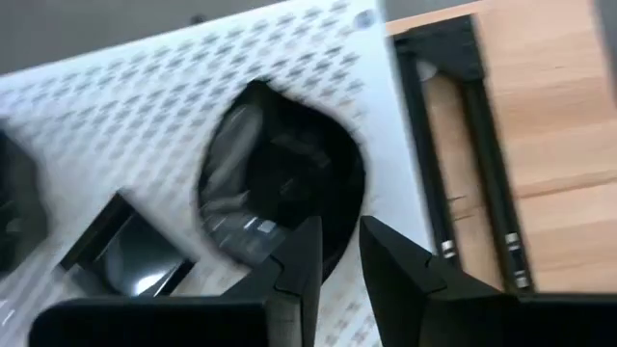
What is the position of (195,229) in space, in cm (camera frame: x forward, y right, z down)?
(18.6, -7.2, 3.4)

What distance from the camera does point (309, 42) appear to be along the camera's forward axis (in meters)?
0.183

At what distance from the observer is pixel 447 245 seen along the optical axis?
282 millimetres

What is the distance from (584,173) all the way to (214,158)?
32.2 cm

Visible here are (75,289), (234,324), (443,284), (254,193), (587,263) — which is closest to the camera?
(234,324)

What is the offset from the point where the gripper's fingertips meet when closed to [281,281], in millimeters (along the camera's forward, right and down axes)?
(-47, -17, 3)

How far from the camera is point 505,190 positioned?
27.7 cm

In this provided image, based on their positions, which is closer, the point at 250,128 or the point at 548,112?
the point at 250,128

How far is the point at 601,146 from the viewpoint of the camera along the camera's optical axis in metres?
0.284

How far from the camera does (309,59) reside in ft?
0.600

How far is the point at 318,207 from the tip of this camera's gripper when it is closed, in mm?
56

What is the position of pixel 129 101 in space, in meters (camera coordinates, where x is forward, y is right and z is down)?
(0.195, -0.117, -0.045)

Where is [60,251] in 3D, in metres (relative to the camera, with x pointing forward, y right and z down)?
(0.195, -0.161, 0.049)

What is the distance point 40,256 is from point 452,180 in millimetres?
324

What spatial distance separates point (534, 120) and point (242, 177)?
0.917 ft

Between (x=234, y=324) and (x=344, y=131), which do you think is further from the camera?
(x=344, y=131)

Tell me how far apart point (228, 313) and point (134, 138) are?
193 mm

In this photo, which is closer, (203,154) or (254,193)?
(254,193)

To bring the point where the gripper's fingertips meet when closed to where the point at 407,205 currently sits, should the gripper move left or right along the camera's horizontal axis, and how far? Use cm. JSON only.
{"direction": "right", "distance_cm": 4.0}

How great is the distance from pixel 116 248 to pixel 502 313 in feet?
0.681

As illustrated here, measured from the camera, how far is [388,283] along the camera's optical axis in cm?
7.6

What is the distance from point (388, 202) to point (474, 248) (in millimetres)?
170

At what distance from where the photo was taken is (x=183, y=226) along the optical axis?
18.7 cm

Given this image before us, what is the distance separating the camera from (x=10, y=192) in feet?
0.586

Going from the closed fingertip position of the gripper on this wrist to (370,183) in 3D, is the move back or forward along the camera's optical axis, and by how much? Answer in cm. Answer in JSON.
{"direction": "forward", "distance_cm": 6.6}

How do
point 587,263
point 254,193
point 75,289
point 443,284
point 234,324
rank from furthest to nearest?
point 587,263
point 75,289
point 254,193
point 443,284
point 234,324

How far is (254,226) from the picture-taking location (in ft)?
0.531
